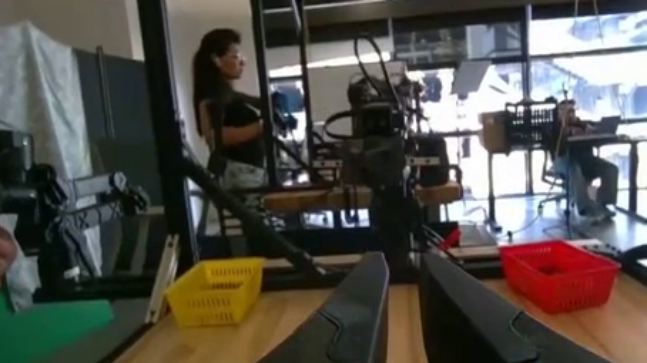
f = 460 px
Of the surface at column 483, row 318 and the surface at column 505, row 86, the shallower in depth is the surface at column 483, row 318.
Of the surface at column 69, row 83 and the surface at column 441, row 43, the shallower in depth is the surface at column 69, row 83.
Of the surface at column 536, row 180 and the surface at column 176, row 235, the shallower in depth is the surface at column 176, row 235.
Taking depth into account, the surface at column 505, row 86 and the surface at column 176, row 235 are 12ft apart.
